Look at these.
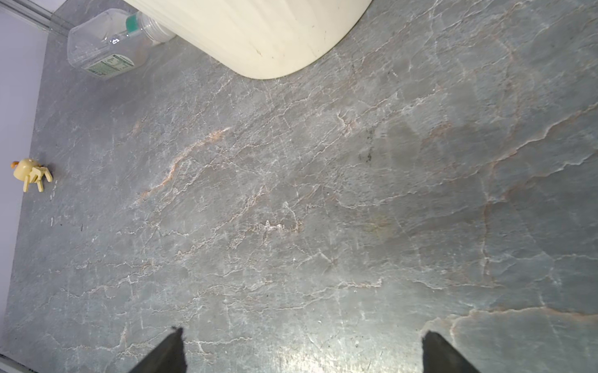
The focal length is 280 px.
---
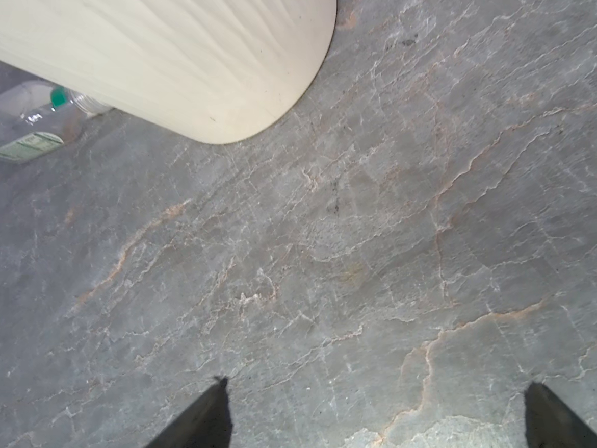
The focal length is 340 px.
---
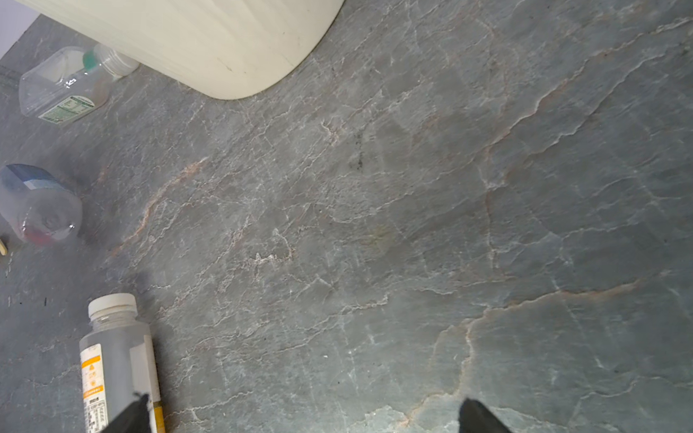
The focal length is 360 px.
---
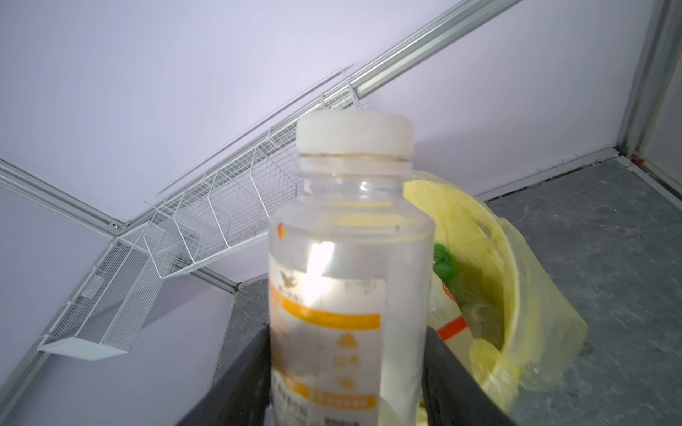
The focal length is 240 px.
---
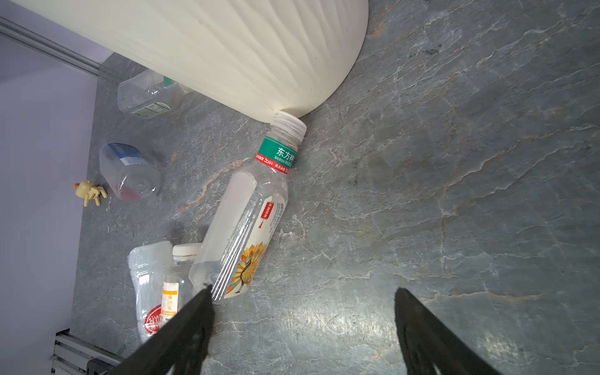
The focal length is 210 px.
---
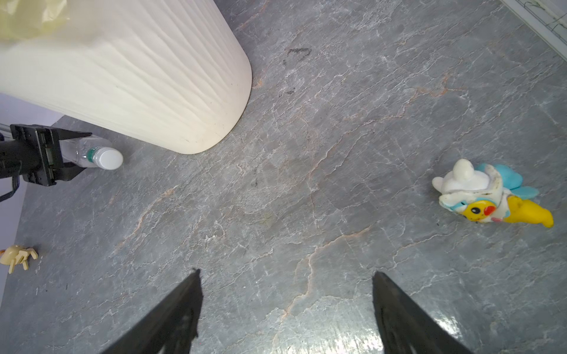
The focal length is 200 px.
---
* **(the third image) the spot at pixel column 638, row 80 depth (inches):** 7.8
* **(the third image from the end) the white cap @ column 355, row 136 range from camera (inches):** 2.6
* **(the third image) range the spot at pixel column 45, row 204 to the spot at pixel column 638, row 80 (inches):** 20.6
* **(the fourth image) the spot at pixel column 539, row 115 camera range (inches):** 18.7
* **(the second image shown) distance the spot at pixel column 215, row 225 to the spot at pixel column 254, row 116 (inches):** 4.0
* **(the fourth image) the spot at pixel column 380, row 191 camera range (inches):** 2.8
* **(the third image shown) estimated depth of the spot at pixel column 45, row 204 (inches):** 14.6
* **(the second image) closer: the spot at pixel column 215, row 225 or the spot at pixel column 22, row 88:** spot at pixel column 215, row 225
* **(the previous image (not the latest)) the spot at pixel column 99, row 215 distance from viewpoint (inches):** 20.6
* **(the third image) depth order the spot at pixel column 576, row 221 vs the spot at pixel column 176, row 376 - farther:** spot at pixel column 176, row 376
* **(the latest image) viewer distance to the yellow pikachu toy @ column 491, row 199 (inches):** 6.2
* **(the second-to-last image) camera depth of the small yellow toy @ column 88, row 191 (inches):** 20.3
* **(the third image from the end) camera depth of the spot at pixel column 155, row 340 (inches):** 26.5
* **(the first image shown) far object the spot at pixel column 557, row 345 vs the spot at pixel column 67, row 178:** spot at pixel column 67, row 178
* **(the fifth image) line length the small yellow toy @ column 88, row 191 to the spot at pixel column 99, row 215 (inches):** 2.4
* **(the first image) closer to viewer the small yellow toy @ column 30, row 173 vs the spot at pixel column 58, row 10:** small yellow toy @ column 30, row 173
